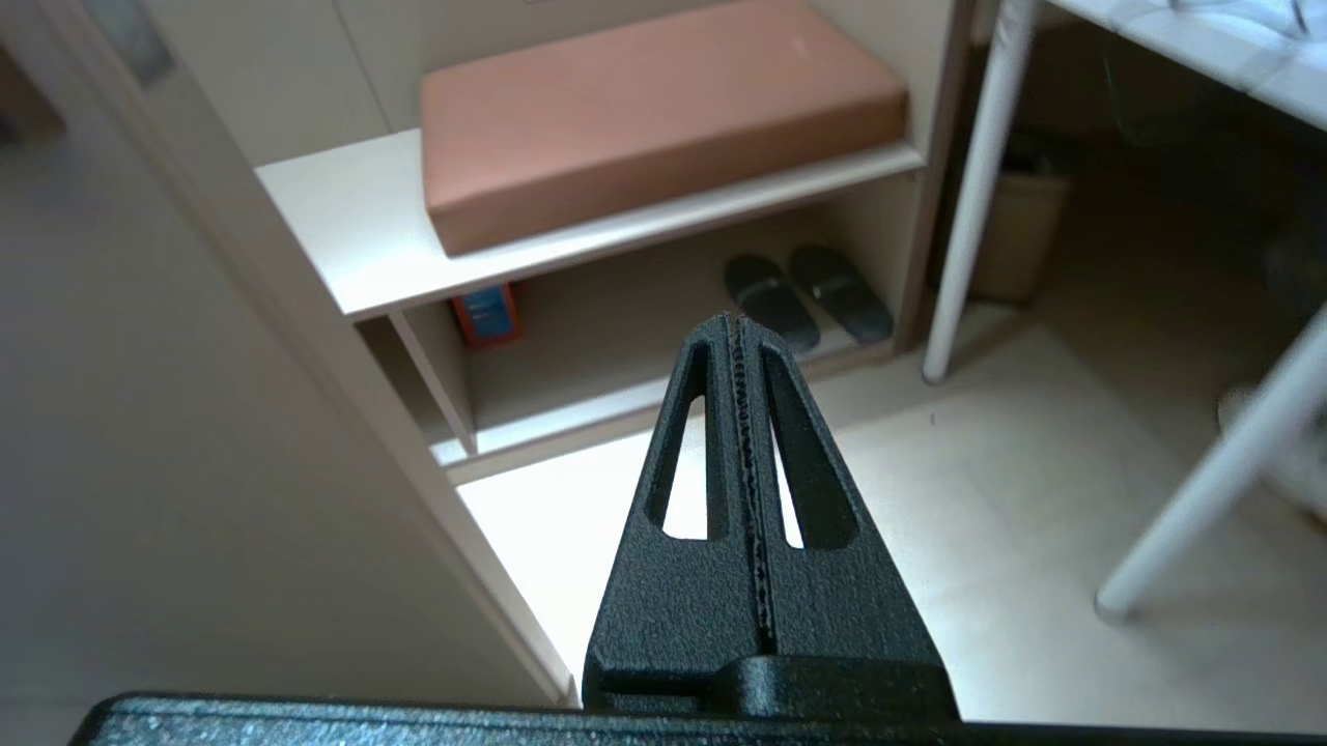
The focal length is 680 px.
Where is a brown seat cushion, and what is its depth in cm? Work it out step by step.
Position in the image: (592, 125)
Opposite edges: (425, 168), (868, 53)
Size in the image = √((868 − 425)² + (168 − 53)²) = 458 px
Actual size ≈ 67.5 cm
Distance = focal length × actual size ÷ size in the image = 680 × 67.5 ÷ 458 = 100.2 cm
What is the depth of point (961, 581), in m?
1.002
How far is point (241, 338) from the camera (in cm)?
40.3
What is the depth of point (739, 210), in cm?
93.9
